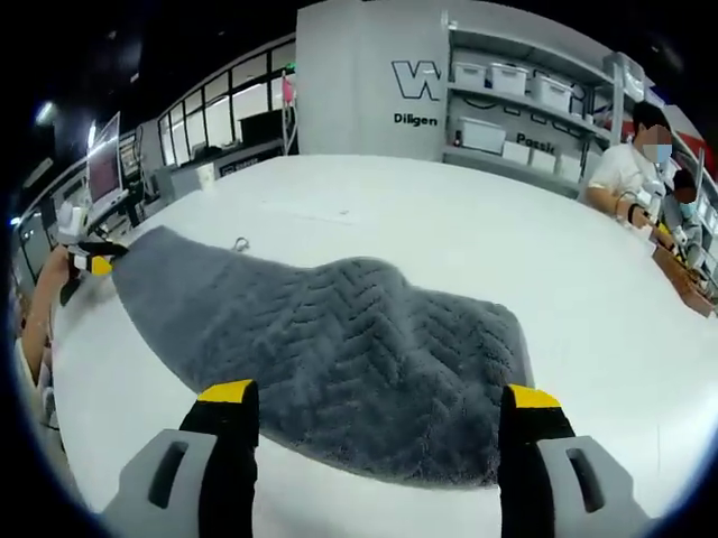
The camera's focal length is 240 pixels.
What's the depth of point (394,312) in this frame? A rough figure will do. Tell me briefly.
Along the camera's viewing axis, point (394,312) is 18 cm out.
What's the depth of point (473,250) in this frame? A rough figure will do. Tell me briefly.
Along the camera's viewing axis, point (473,250) is 30 cm out.
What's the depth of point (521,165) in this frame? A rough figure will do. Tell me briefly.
Along the camera's viewing axis, point (521,165) is 155 cm out.
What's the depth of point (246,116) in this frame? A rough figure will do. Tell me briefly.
Along the camera's viewing axis, point (246,116) is 296 cm out.
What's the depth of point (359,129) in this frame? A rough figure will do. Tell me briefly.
Along the camera's viewing axis, point (359,129) is 225 cm out.
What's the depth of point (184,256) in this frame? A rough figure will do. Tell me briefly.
Along the camera's viewing axis, point (184,256) is 29 cm out.
